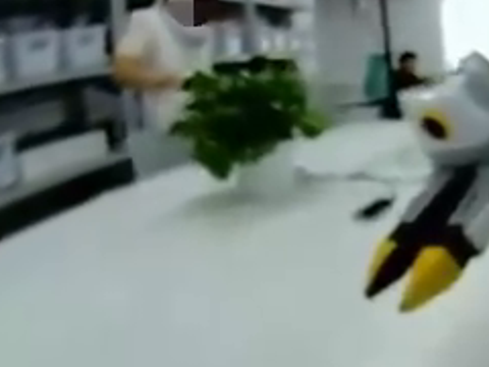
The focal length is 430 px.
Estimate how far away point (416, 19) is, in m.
4.732
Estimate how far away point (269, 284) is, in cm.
59.3
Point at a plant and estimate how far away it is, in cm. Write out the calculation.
Location: (243, 111)
Edges: (184, 138), (302, 83)
Apparent span = √((302 - 184)² + (138 - 83)²) = 130 px
Actual span ≈ 28.3 cm
Depth = focal length · actual span / apparent span = 430 · 28.3 / 130 = 93.6 cm
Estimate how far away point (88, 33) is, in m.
2.026
